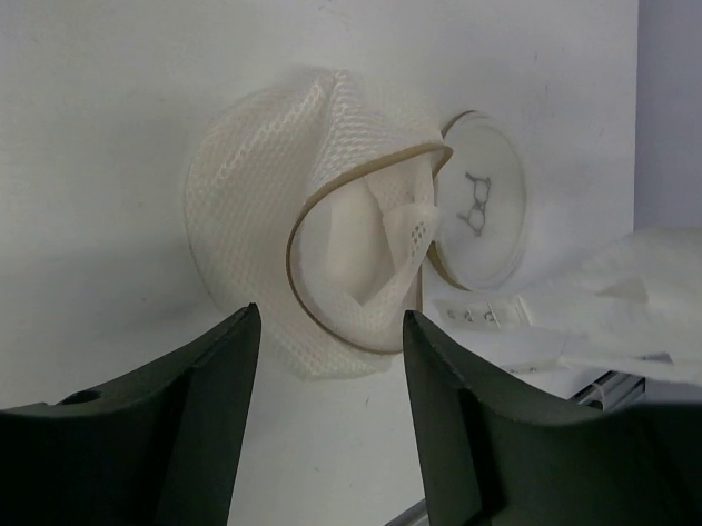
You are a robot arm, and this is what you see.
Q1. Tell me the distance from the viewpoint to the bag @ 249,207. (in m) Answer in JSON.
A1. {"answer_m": 0.255}

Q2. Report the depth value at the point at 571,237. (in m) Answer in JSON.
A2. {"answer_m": 0.523}

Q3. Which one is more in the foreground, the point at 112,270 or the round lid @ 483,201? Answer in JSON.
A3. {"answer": "point at 112,270"}

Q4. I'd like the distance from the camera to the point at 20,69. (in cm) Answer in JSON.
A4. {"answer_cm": 18.5}

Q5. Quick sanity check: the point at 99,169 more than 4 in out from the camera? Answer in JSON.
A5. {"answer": true}

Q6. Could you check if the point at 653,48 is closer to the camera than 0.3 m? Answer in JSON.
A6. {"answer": false}

